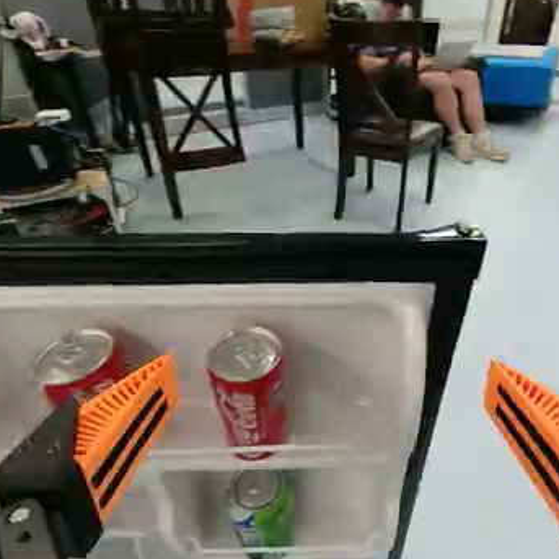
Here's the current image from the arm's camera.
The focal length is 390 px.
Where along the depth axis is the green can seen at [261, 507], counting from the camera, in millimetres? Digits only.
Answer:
364
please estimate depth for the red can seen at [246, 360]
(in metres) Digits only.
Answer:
0.271
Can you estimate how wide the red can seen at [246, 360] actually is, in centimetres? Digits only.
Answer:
4.8
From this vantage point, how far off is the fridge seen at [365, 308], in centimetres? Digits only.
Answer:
27.9
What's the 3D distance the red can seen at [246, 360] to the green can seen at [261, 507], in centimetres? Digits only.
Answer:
18.3
